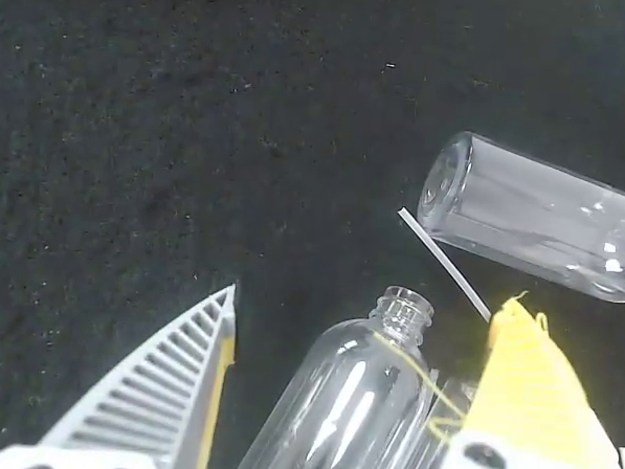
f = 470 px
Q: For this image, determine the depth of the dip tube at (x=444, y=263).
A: 7.6 inches
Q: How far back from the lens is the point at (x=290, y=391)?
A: 6.1 inches
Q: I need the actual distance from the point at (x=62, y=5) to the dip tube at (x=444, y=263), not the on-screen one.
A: 7.8 inches
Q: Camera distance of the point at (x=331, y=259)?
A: 7.5 inches
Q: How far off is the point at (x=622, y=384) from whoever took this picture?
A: 7.7 inches
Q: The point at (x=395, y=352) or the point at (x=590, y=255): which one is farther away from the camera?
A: The point at (x=590, y=255)
